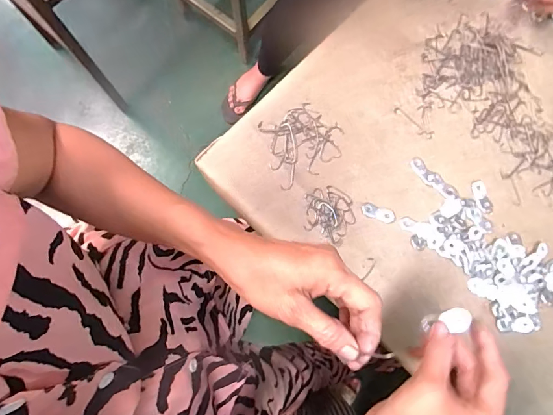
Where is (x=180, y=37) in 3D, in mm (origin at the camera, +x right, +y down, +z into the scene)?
(-349, -617, 1379)

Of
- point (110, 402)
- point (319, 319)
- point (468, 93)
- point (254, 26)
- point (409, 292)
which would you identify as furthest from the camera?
point (254, 26)

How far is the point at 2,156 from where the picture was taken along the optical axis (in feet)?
0.781

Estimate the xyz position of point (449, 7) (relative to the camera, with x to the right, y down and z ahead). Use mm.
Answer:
(231, -267, 508)

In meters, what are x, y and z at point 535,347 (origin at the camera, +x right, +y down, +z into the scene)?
(0.285, 0.154, 0.413)

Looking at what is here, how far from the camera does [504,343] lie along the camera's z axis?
0.413 meters

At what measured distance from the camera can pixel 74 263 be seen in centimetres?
27.0

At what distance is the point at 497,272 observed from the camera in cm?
42.5

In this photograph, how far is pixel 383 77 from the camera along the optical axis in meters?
0.484

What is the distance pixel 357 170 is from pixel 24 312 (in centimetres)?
35.9

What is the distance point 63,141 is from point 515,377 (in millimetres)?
507

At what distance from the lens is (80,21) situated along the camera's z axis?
1381mm

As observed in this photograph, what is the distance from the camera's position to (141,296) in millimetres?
372

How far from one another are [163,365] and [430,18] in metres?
0.527

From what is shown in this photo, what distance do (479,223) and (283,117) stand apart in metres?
0.264

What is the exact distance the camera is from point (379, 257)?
431mm

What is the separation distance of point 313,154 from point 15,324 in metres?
0.341

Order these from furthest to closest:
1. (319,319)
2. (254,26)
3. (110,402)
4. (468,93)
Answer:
(254,26)
(468,93)
(110,402)
(319,319)

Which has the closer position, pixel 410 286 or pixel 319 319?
pixel 319 319

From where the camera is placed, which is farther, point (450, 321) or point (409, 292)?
point (409, 292)

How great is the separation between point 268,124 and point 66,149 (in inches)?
9.01

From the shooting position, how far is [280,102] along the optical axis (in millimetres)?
469
